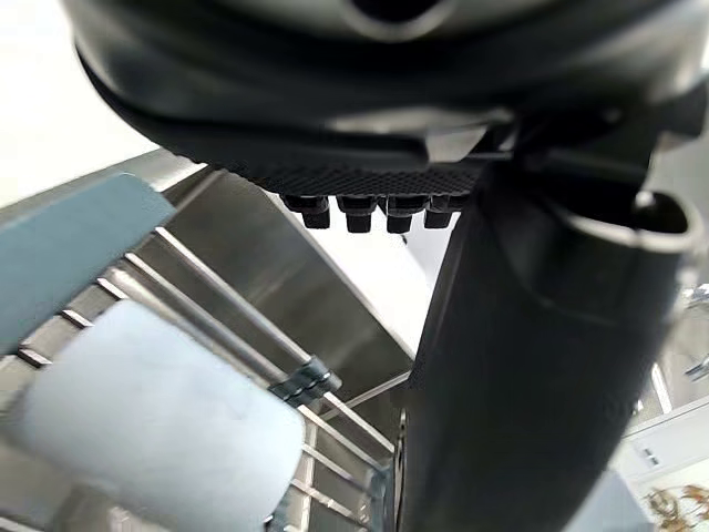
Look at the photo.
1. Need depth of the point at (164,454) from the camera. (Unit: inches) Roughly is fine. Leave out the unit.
6
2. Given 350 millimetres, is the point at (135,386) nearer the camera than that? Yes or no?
Yes
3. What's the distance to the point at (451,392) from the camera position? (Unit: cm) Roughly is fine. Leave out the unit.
6
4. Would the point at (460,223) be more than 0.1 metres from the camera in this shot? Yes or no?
No
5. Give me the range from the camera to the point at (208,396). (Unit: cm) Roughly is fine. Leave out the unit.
17
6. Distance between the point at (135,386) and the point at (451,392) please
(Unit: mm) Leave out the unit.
152
